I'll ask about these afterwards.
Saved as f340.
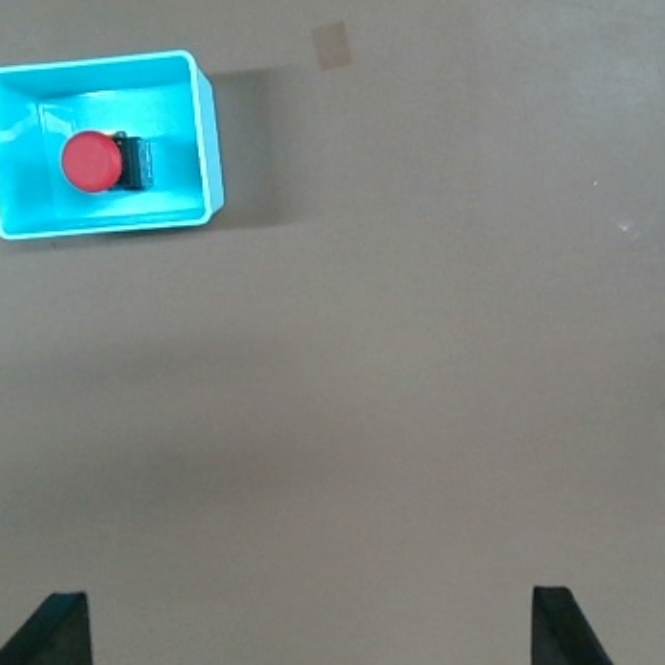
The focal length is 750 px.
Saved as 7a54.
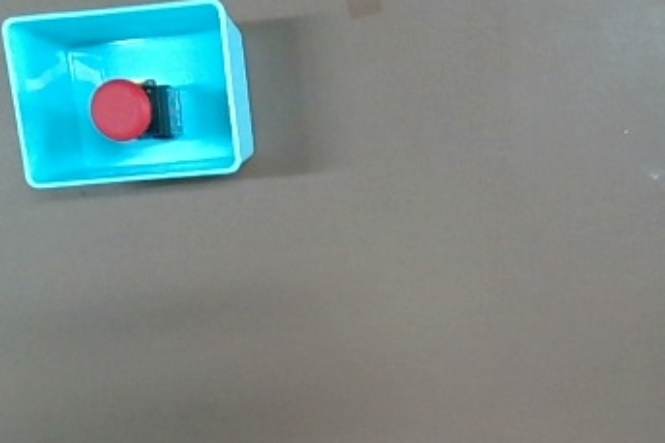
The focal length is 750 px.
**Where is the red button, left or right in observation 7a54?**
Left

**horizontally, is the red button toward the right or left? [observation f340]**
Left

